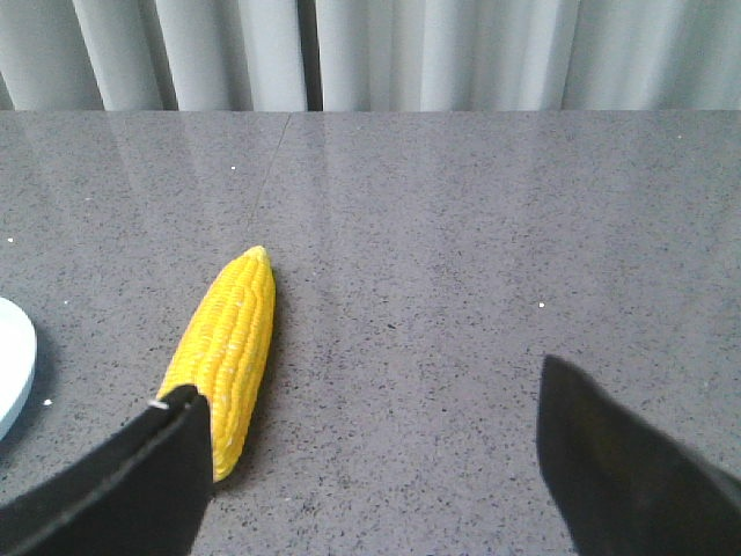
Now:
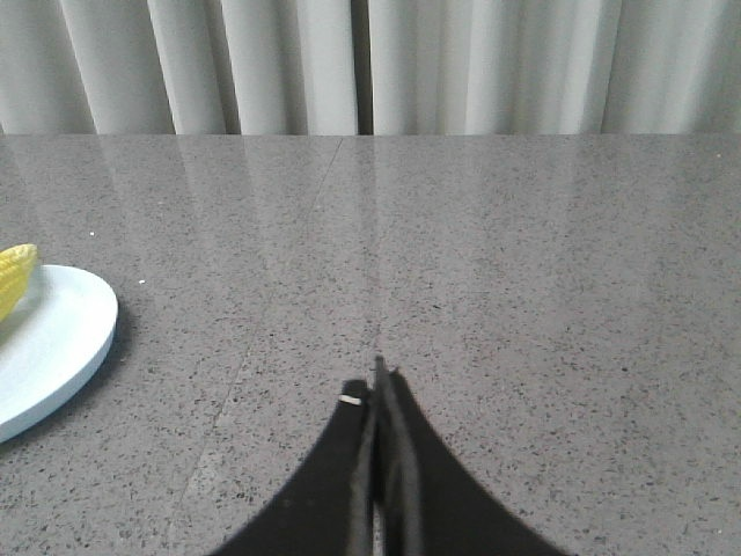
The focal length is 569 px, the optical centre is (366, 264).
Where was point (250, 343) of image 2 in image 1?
hidden
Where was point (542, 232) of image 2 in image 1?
[501, 231]
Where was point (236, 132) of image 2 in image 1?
[173, 108]
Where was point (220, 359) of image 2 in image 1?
hidden
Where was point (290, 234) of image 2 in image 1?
[233, 238]
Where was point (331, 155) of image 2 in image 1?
[278, 137]
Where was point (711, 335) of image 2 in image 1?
[672, 353]
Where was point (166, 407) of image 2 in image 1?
hidden
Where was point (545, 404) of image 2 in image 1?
[505, 444]
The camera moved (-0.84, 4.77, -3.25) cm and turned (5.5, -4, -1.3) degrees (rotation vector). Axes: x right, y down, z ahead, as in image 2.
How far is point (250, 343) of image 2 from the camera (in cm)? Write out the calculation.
Match in image 1: hidden, so can't triangulate
Estimated depth ≈ 37.7 cm
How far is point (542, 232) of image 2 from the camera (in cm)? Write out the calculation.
Match in image 1: (501, 231)
Lens distortion: small
Without the rotation = (501, 231) rotated by (-5.5, 4, 1.3) degrees = (544, 289)
Shift in y = 289 - 232 = 57 px
Pixels from centre = 289 - 264 = 25 px
Depth = (focal length * move down - pixels from centre * move ahead) / shift = (569 * 4.77 - 25 * (-3.25)) / 57 = (2714.13 - (-81.25)) / 57 = 2795.38 / 57 = 49.0 cm
